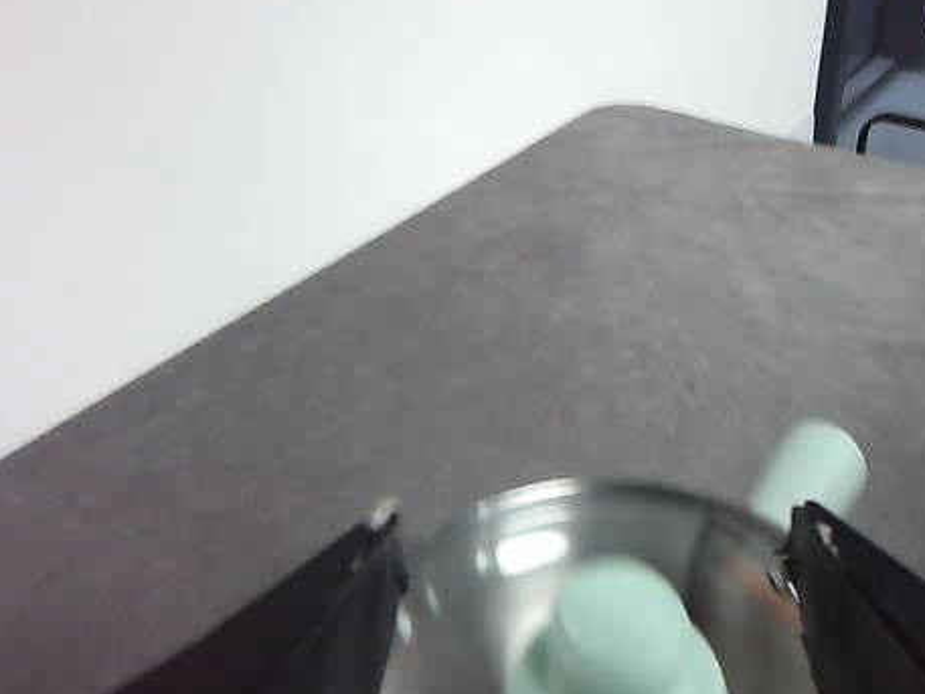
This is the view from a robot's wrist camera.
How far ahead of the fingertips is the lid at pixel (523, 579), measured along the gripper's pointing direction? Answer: 12.5 cm forward.
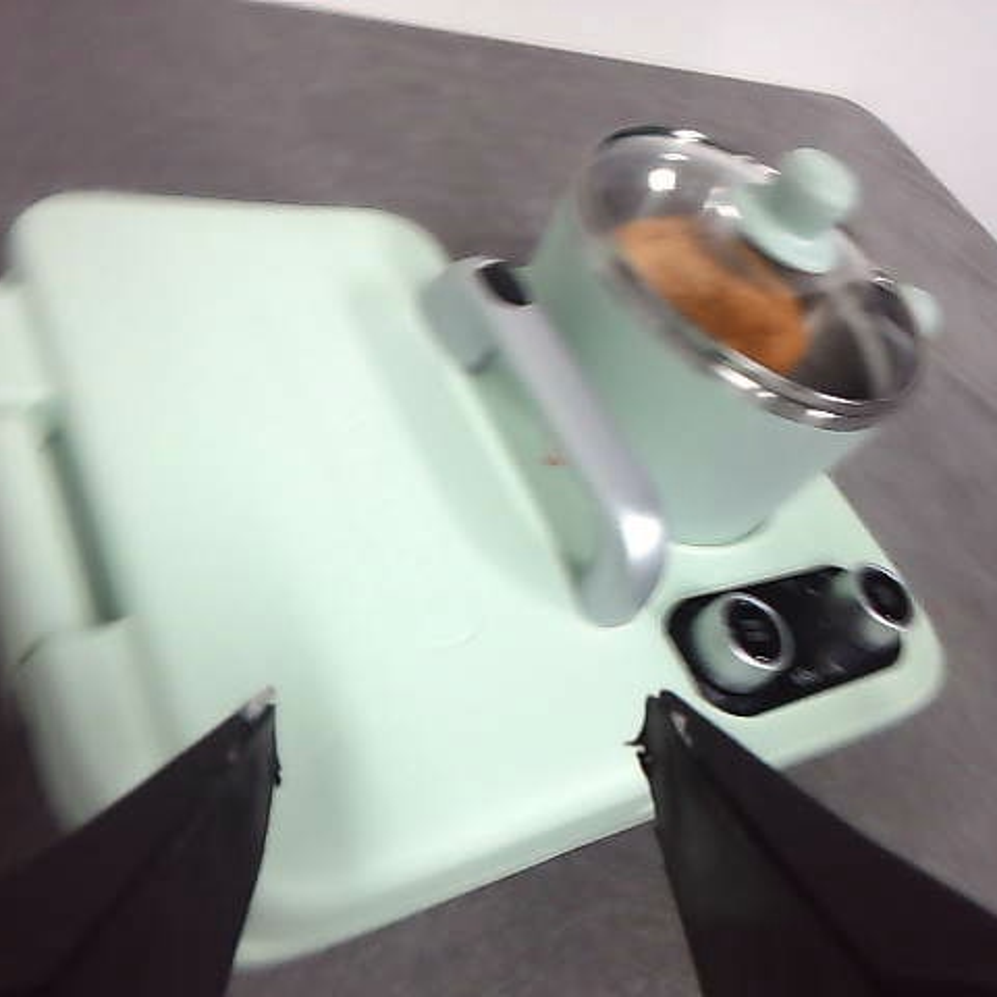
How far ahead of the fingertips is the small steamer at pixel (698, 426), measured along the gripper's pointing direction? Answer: 22.5 cm forward.
